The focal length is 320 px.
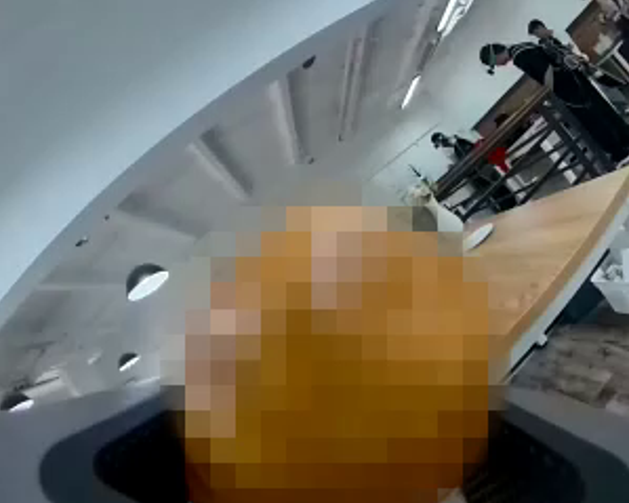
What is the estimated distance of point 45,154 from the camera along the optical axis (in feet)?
4.901

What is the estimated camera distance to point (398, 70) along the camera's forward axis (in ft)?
18.376

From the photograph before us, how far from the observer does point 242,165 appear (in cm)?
560.9

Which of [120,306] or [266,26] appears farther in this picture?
[120,306]

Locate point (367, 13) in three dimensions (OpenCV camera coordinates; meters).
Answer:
(0.322, -1.504, 1.691)

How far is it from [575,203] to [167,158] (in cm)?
188.0

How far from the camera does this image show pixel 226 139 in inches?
181.60

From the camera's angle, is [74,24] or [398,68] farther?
[398,68]

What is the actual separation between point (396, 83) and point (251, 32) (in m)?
5.299

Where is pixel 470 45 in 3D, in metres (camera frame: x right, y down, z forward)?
(2.727, -3.610, 4.573)

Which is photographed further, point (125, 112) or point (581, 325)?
point (125, 112)

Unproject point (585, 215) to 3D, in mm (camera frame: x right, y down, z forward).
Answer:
(566, -66, 535)

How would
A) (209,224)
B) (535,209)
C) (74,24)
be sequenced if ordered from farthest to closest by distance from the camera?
(209,224)
(74,24)
(535,209)

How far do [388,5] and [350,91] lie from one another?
12.388 ft

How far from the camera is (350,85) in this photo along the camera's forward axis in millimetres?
5128

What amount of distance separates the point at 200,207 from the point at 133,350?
12.005 feet

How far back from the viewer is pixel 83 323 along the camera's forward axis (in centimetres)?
529.5

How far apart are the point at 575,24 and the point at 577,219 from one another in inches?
193.49

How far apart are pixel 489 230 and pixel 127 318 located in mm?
7315

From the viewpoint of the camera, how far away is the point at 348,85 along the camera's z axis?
202.37 inches

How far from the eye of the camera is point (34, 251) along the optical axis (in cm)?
150.1

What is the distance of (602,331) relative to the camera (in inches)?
42.90

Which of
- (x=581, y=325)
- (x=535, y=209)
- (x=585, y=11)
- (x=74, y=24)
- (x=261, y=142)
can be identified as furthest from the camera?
(x=261, y=142)
